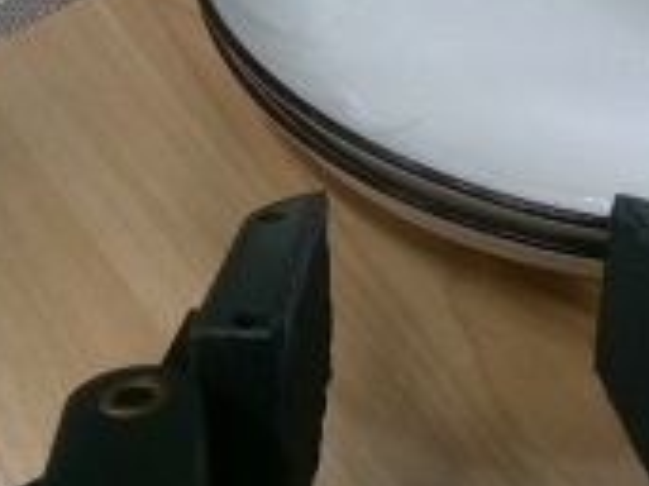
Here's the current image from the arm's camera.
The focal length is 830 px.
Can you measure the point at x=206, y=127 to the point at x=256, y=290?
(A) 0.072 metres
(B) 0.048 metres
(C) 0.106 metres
C

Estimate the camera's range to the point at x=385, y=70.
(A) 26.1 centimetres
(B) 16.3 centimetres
B

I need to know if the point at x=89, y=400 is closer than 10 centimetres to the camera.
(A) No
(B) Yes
B

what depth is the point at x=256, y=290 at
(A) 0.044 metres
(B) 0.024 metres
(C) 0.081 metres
C

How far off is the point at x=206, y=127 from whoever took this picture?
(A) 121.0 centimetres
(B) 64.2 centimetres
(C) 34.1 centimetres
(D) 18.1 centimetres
D

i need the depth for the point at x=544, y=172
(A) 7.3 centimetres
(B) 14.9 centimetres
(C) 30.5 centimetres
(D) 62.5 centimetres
B

